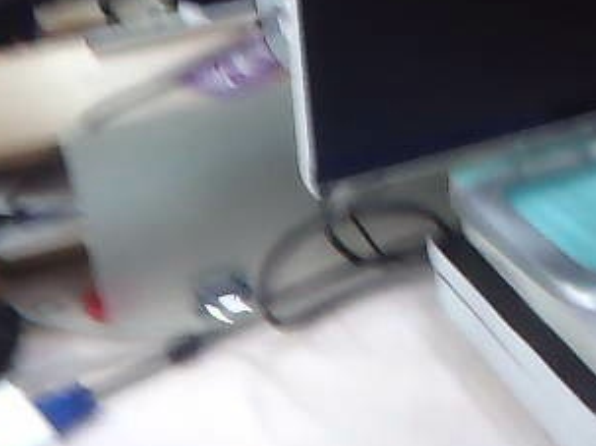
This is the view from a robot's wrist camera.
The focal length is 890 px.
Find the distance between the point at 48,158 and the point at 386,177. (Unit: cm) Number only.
28.1
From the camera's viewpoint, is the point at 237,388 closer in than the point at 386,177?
No.
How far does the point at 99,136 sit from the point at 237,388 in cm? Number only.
18.4
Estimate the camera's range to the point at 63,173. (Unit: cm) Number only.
63.0
